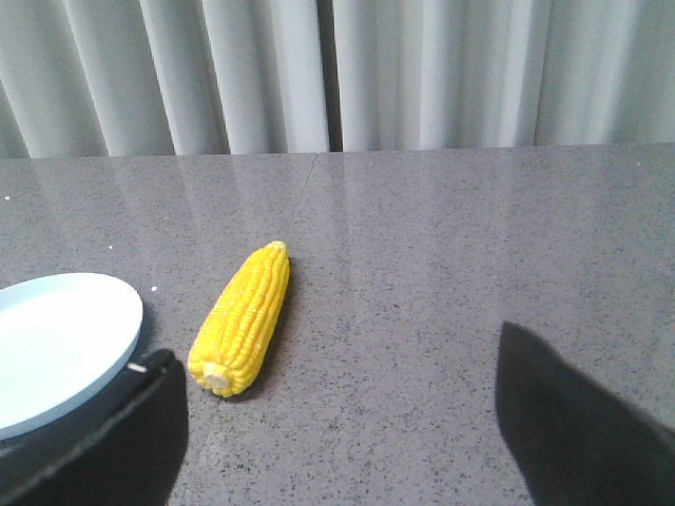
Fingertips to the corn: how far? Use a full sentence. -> The corn lies roughly 10 inches from the fingertips.
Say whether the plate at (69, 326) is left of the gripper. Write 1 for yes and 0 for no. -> 1
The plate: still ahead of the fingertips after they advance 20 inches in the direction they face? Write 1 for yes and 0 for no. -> 0
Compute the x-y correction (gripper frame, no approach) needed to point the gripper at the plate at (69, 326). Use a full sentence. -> You'd move 9 inches to the left and 6 inches down.
